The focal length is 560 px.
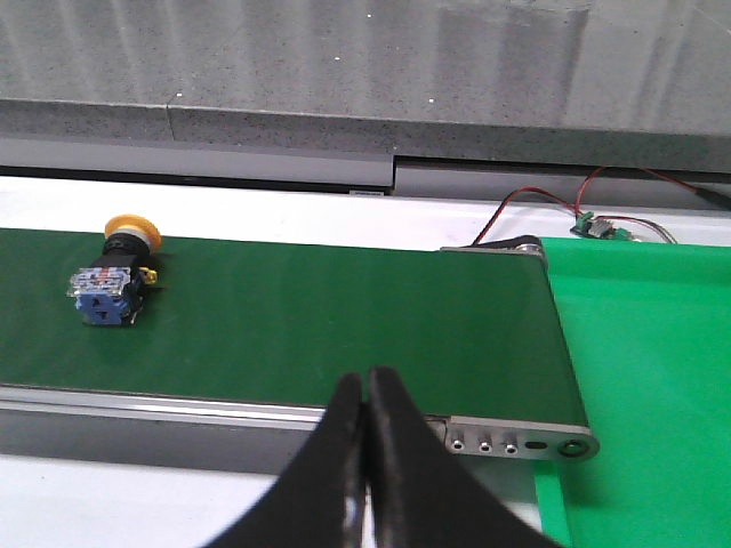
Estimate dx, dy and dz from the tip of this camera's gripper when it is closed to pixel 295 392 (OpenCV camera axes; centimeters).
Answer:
(-4.1, 4.3, 20.5)

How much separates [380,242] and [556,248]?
0.526ft

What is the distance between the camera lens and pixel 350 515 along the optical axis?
0.067 meters

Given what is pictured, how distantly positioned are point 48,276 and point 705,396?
46.8 centimetres

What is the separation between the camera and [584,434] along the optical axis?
0.980 feet

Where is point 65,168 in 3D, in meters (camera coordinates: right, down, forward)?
(-0.324, -0.101, 0.621)

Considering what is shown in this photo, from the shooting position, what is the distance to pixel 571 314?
0.467 m

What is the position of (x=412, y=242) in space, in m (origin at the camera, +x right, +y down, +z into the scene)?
(0.050, -0.018, 0.545)

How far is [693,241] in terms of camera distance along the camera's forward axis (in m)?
0.552

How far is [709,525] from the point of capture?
1.078ft

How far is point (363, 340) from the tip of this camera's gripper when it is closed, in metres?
0.237

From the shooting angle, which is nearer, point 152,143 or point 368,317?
point 368,317

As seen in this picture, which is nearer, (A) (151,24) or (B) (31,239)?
(B) (31,239)

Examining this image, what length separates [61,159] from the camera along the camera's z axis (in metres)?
0.609

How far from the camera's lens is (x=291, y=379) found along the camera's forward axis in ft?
1.075

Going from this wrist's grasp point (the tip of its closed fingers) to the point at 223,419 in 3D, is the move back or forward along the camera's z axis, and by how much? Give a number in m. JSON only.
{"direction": "forward", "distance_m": 0.204}

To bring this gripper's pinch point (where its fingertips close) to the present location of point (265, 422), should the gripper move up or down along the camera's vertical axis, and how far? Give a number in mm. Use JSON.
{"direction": "down", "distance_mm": 60}

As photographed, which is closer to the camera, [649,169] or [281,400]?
[281,400]

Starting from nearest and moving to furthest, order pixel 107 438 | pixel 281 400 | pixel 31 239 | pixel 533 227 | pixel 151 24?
pixel 281 400, pixel 107 438, pixel 31 239, pixel 533 227, pixel 151 24

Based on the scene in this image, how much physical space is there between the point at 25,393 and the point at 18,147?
0.381m

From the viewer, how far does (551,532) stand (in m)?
0.298

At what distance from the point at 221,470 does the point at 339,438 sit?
308 mm

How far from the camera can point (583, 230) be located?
1.817 feet

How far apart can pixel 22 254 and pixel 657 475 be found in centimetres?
45.6

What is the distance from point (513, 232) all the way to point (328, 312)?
264mm

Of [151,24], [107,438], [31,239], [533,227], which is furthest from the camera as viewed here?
[151,24]

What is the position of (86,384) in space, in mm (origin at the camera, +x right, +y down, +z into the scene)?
(-157, 70, 323)
